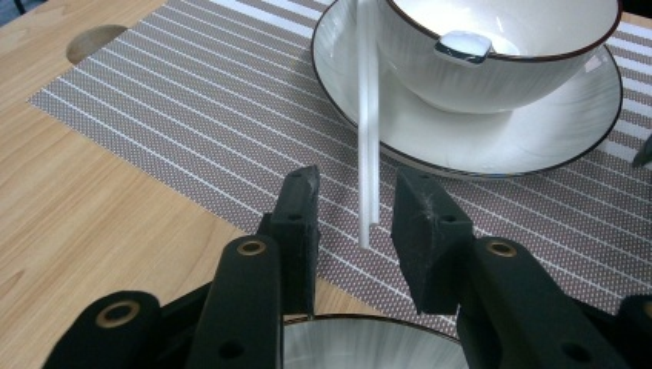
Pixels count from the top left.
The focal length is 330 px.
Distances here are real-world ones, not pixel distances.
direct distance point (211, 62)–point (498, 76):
7.4 inches
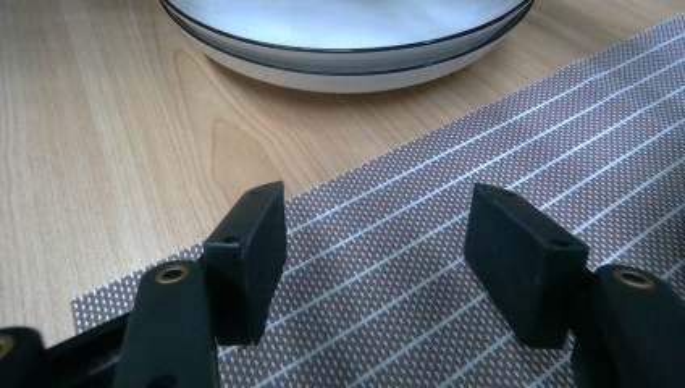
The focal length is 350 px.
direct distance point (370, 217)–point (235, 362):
2.5 inches
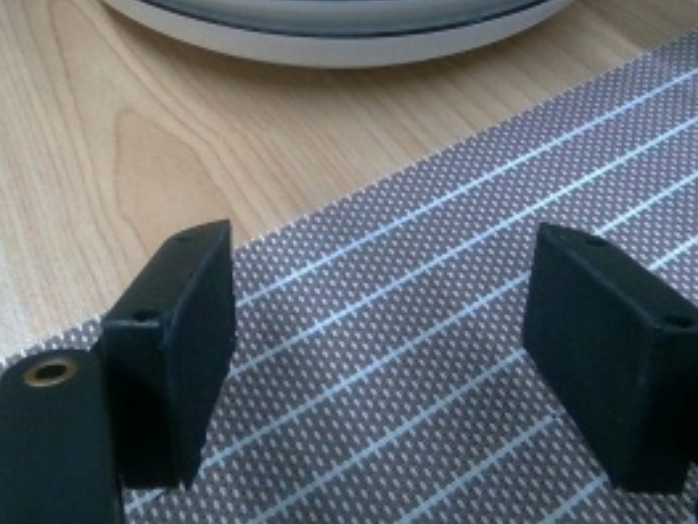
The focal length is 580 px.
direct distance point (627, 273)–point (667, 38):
5.1 inches
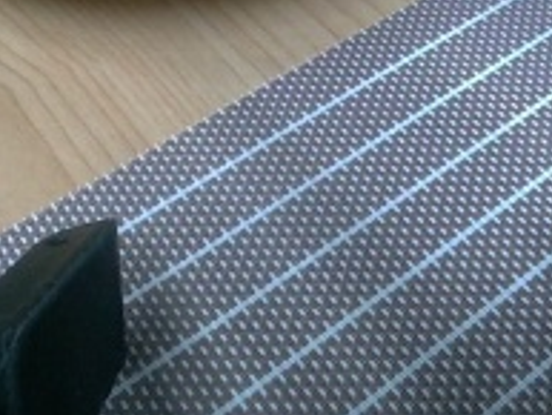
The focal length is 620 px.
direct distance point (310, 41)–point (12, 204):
2.8 inches
